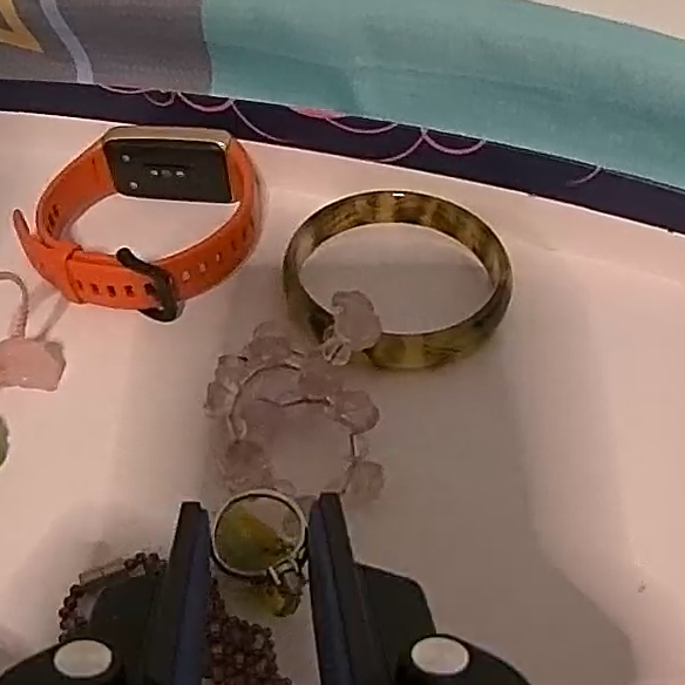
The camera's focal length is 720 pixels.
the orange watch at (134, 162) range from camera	22cm
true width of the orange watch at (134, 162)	7cm
